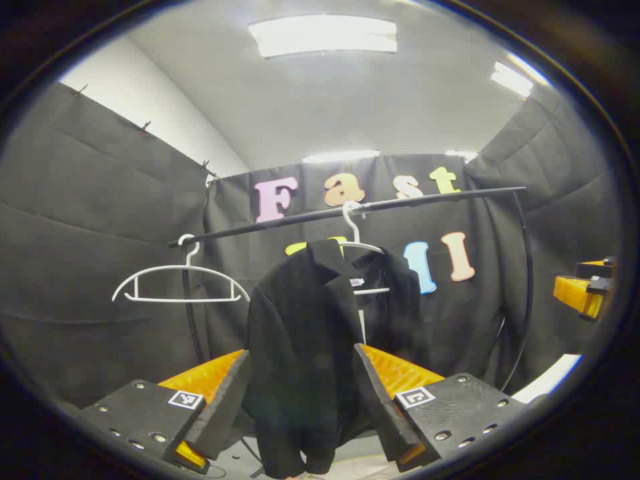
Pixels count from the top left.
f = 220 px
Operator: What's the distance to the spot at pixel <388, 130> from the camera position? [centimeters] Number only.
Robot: 235.4
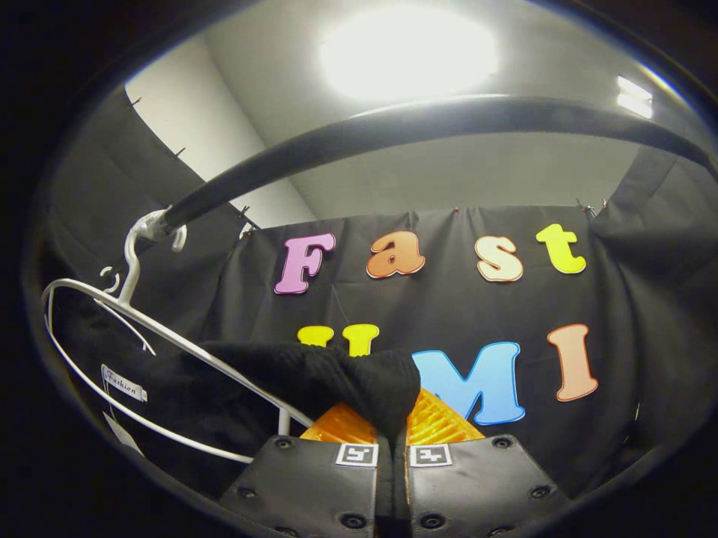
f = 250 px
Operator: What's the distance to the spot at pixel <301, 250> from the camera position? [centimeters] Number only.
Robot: 109.0
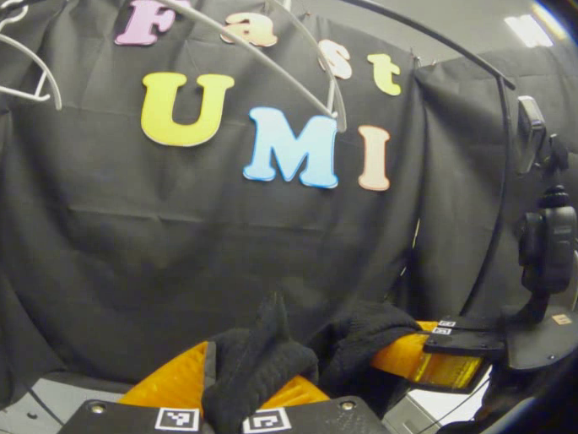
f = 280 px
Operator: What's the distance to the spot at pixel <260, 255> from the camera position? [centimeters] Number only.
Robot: 86.0
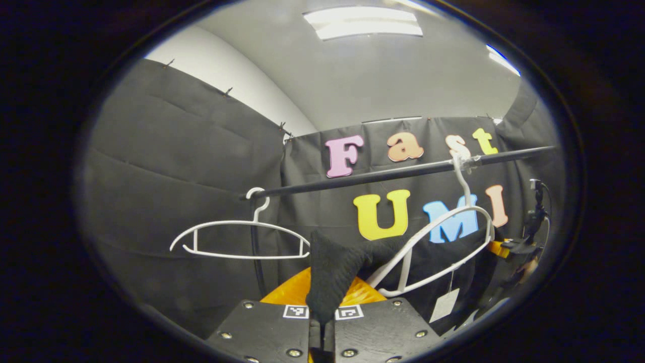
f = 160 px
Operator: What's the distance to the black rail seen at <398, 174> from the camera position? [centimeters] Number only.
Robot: 23.2
